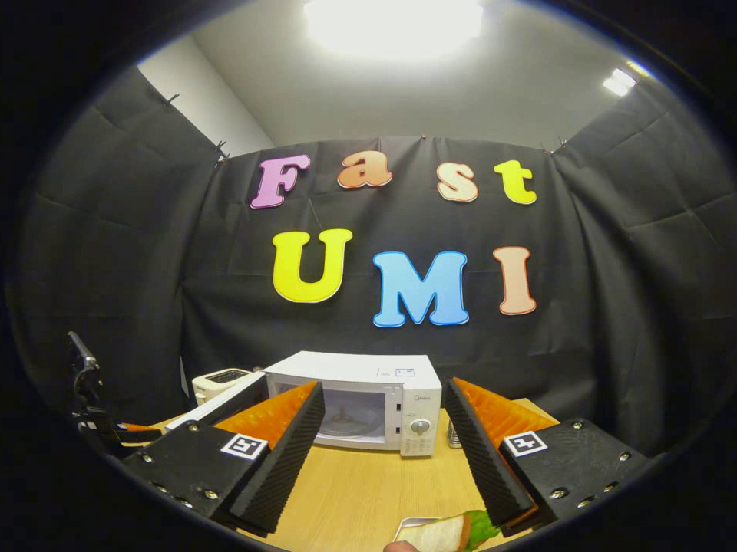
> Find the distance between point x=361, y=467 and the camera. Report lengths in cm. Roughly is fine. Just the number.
38
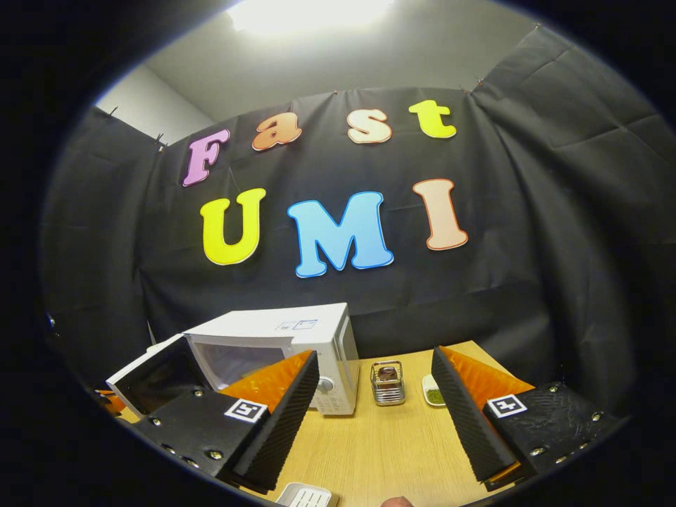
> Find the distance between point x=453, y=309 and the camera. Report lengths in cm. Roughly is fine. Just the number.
70
